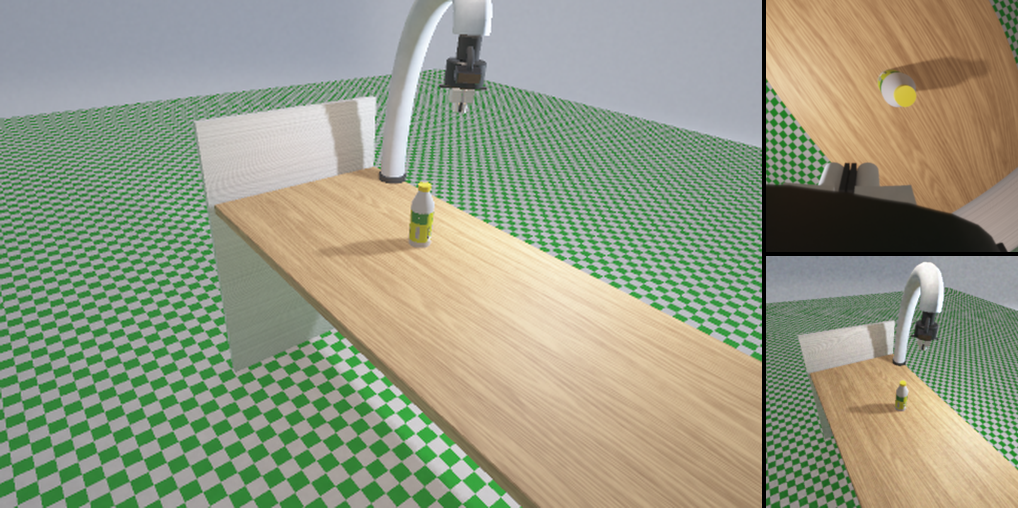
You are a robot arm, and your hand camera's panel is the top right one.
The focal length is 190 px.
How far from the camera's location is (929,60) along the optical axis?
396 mm

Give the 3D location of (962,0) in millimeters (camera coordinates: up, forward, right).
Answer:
(292, 353, 176)

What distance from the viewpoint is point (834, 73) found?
37.6 centimetres

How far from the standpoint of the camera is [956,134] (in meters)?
0.47

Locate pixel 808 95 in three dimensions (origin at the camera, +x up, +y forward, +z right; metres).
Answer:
(0.068, 0.383, -0.187)

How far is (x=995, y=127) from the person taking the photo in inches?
19.13

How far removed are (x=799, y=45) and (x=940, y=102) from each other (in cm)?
34.6

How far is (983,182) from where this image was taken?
1.826 feet

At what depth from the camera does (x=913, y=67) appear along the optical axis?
0.40m

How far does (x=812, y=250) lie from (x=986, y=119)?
1.744 ft

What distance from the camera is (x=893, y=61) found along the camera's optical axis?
386mm

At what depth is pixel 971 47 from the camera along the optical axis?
1.302 ft

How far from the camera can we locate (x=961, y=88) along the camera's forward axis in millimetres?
429

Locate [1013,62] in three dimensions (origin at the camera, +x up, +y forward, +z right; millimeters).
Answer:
(171, 424, 342)
